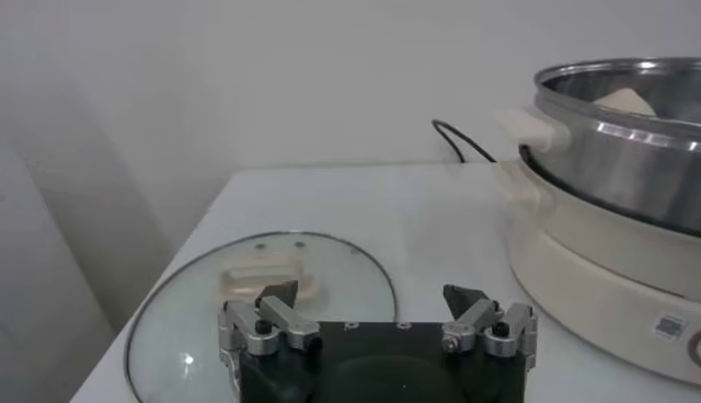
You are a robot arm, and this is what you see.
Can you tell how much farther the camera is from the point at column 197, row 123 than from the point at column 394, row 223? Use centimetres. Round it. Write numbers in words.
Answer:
Fourteen centimetres
